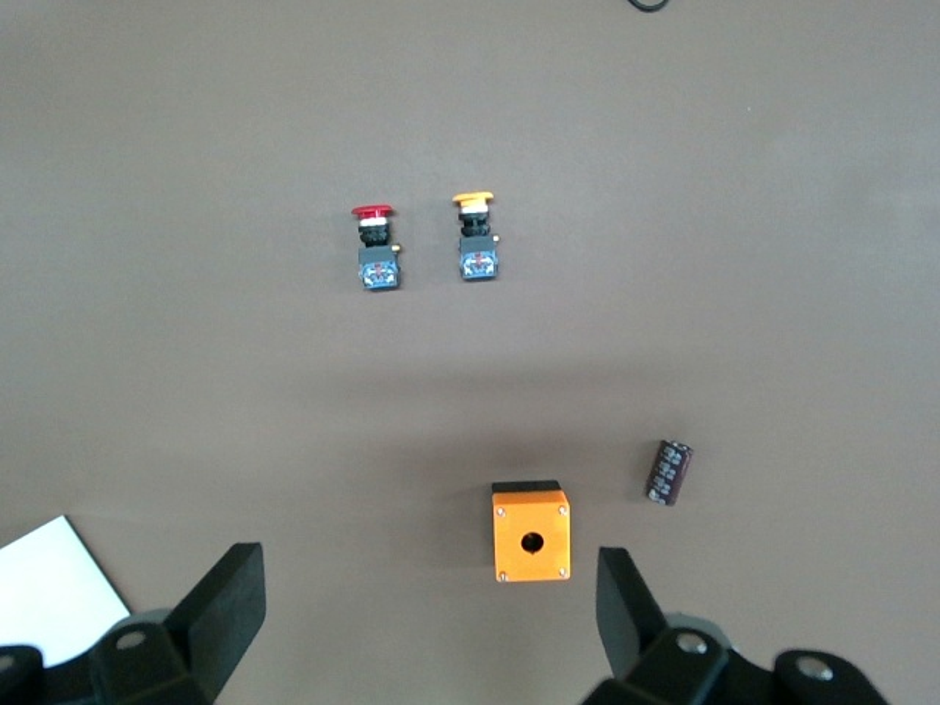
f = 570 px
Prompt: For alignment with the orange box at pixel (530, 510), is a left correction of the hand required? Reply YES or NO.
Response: NO

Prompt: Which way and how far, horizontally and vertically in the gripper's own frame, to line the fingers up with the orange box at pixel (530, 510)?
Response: right 6.8 centimeters / down 12.9 centimeters

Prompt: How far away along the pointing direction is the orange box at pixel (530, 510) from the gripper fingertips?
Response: 35.8 centimeters

